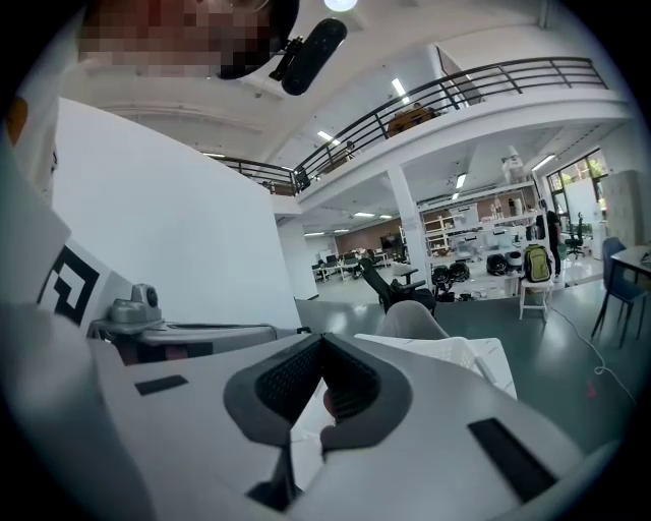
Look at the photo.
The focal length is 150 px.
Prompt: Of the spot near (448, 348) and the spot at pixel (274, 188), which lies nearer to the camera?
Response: the spot near (448, 348)

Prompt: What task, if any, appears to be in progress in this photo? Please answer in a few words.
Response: No clear task; gripper appears idle.

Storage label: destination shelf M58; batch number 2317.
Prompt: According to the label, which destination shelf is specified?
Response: Shelf M58

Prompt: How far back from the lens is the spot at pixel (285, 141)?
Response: approximately 416 cm

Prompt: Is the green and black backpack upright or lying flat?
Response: The backpack is upright.

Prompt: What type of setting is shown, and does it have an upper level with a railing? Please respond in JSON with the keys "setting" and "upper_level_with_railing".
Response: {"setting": "indoor open-plan office or workshop", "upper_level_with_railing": true}

